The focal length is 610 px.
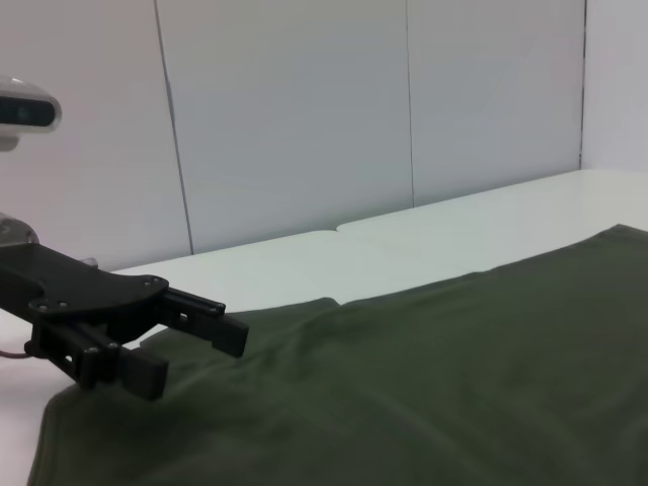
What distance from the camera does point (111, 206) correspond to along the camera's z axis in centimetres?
77.6

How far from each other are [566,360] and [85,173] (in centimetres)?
58.7

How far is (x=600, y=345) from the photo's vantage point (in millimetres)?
459

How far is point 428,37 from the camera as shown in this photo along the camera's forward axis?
97.2 centimetres

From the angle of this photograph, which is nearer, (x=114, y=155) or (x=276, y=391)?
(x=276, y=391)

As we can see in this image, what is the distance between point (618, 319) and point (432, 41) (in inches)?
24.21

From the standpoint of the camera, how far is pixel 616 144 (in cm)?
114.4

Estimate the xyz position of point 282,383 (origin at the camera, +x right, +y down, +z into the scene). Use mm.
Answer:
(-32, 96, 420)

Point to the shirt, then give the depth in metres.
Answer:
[456, 376], 0.426 metres

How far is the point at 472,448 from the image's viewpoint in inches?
13.31

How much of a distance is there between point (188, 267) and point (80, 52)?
282 mm

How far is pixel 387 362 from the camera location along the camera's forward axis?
44.5 cm

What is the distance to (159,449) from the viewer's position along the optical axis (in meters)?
0.36

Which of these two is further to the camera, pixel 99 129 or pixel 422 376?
pixel 99 129

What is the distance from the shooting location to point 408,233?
33.42 inches

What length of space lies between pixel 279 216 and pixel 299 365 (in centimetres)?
47.9

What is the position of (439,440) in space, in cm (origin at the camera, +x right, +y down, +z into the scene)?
(6.2, 11.1, 34.7)

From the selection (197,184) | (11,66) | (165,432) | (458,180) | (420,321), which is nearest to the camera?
(165,432)
